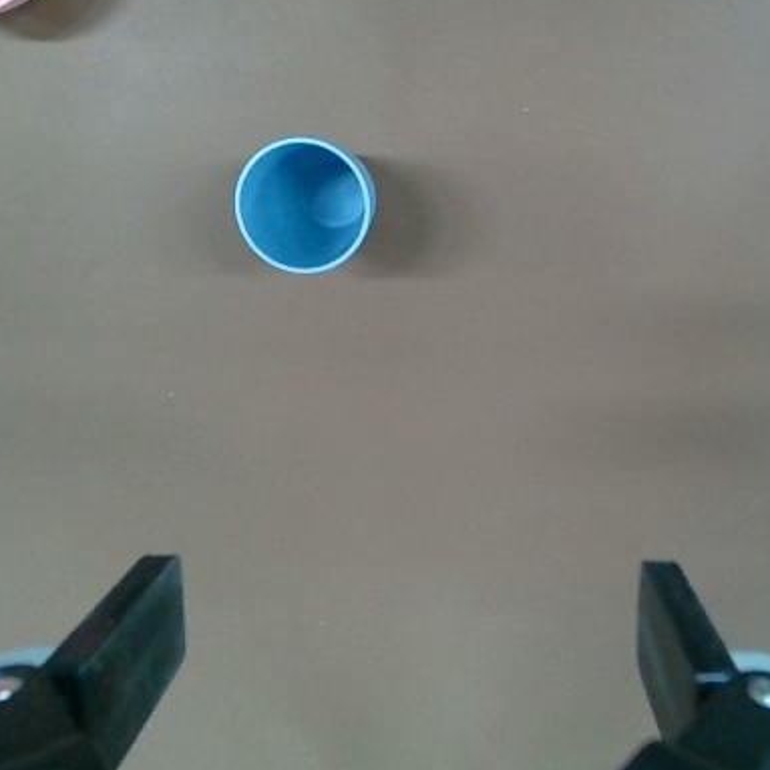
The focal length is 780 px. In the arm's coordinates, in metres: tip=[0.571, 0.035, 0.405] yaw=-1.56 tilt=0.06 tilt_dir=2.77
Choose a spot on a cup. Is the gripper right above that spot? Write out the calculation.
Cup: at (306, 194)
Where the gripper would land: (461, 283)
Error right in the picture ≈ -0.108 m
Error up in the picture ≈ 0.065 m
Picture right, in the arm's axes = (cos(yaw), sin(yaw)) = (cos(-1.56), sin(-1.56)) = (0.011, -1.000)
Picture up, in the arm's axes = (-sin(yaw), cos(yaw)) = (1.000, 0.011)
Move = error right × picture right + error up × picture up = -0.108 × (0.011, -1.000) + 0.065 × (1.000, 0.011) = (0.064, 0.109) m
Target = tip + move = (0.571, 0.035) + (0.064, 0.109) = (0.635, 0.144) m
Length of the move = √(0.064² + 0.109²) = 0.126 m
Lined up (within 0.02 m)? 0.126 ≥ 0.02, so no
